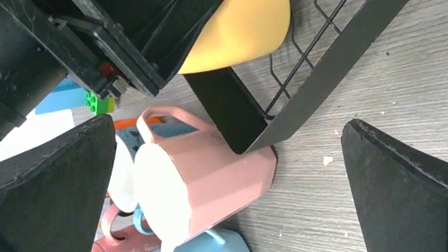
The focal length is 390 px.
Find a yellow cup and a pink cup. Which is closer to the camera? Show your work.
Yellow cup: at (244, 32), depth ≈ 26.7 cm
Pink cup: at (199, 181), depth ≈ 29.3 cm
Depths: 26.7 < 29.3
Closer to the camera: yellow cup
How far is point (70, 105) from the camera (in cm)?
57.8
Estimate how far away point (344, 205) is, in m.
0.319
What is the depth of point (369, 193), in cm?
12.0
